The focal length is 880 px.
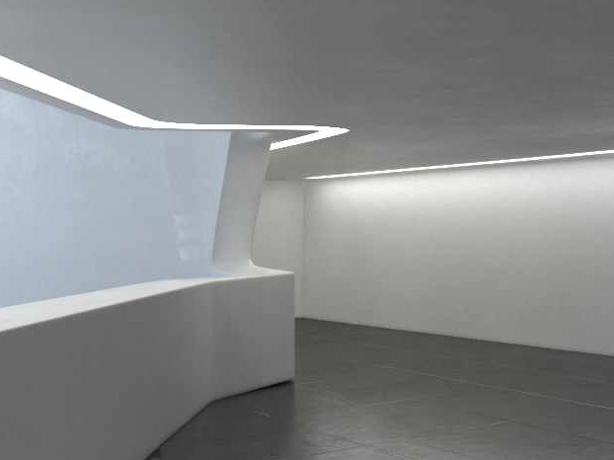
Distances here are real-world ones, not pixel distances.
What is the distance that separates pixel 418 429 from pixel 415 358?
6.08 metres

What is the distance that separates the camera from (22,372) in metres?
6.08

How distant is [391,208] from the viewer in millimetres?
21878

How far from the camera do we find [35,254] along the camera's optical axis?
1952 centimetres

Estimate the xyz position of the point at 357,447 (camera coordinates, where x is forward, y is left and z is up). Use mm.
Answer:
(9571, -550, -2367)

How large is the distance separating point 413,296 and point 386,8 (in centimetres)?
1570

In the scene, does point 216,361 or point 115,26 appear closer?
point 115,26

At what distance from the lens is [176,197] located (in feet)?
57.3

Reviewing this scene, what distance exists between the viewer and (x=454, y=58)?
7.96 meters

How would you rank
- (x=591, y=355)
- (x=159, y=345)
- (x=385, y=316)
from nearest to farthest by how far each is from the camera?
(x=159, y=345) < (x=591, y=355) < (x=385, y=316)

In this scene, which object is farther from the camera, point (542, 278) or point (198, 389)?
point (542, 278)

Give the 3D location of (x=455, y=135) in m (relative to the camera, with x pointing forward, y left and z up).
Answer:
(13.80, -2.31, 1.47)

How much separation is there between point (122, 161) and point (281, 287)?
634 cm

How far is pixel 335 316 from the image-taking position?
23.6 meters

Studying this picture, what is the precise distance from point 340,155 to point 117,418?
32.4 ft

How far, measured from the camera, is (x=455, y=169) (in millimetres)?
20187

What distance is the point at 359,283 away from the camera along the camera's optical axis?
22792 millimetres

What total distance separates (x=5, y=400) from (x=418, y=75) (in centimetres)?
505

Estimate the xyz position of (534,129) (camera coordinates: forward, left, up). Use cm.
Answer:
(1310, -335, 148)

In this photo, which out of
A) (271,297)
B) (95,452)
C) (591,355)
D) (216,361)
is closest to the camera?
(95,452)

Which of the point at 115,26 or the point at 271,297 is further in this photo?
the point at 271,297

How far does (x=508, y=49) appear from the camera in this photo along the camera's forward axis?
25.2 feet

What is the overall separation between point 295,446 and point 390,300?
12525 millimetres
